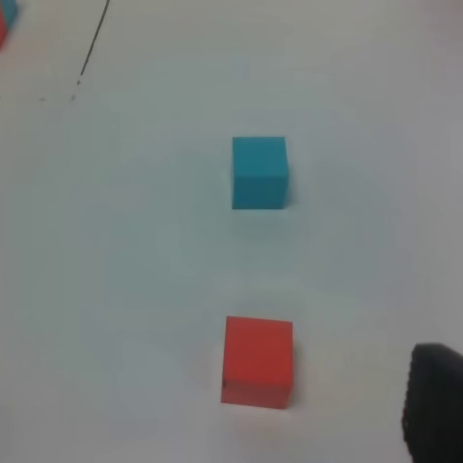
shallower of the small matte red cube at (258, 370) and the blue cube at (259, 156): small matte red cube
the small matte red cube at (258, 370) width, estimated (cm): 3.8
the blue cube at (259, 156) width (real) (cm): 4.0
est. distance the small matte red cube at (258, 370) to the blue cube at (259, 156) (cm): 17.0
